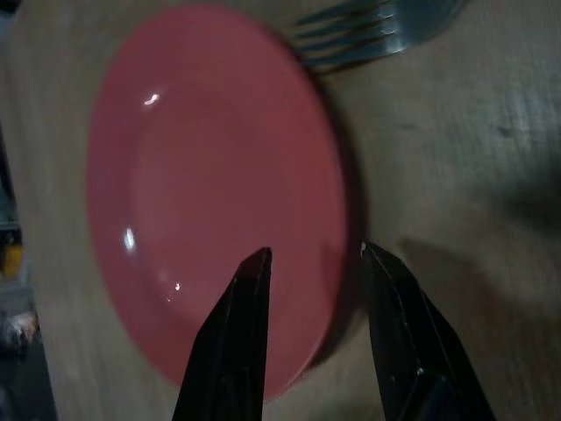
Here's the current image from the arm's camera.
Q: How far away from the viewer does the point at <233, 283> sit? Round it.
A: 9 centimeters
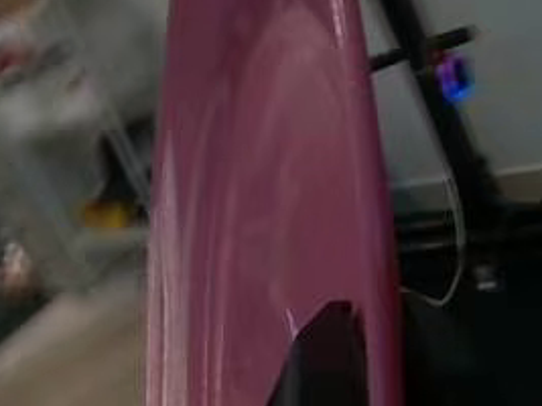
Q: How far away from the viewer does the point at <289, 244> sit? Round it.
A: 16 centimeters
